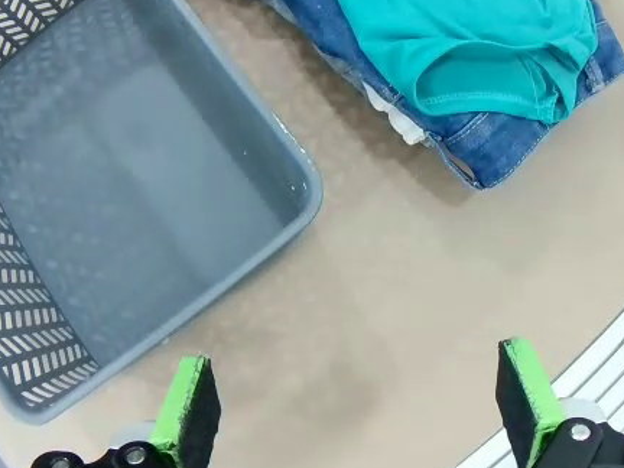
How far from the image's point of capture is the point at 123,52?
398 mm

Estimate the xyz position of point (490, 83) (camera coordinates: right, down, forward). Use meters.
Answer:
(0.112, -0.094, 0.306)

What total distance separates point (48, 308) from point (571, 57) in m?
0.415

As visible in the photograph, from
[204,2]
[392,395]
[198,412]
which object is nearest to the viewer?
[198,412]

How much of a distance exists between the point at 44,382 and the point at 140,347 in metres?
0.103

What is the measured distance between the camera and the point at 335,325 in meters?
0.381

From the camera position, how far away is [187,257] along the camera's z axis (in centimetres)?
38.3

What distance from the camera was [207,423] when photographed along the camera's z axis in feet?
0.425

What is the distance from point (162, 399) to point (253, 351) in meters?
0.082

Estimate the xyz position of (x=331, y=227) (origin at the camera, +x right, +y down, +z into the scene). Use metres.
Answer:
(0.014, -0.005, 0.387)

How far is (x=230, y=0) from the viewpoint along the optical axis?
0.404 m

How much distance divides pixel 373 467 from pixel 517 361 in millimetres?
291

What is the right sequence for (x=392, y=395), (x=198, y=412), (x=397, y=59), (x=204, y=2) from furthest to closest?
1. (x=204, y=2)
2. (x=392, y=395)
3. (x=397, y=59)
4. (x=198, y=412)

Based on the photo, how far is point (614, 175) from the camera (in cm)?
38.6

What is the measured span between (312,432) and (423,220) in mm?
181

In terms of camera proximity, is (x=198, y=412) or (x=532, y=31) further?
(x=532, y=31)

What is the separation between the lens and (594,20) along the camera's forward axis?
0.312m

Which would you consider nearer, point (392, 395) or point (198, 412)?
point (198, 412)

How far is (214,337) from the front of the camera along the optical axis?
1.253 feet

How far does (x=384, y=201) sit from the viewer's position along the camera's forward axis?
1.271 ft

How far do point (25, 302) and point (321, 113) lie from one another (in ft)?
0.870

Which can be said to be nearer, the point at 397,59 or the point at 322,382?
the point at 397,59

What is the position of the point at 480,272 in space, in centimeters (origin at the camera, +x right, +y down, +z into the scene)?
(12.7, 3.0, 38.1)
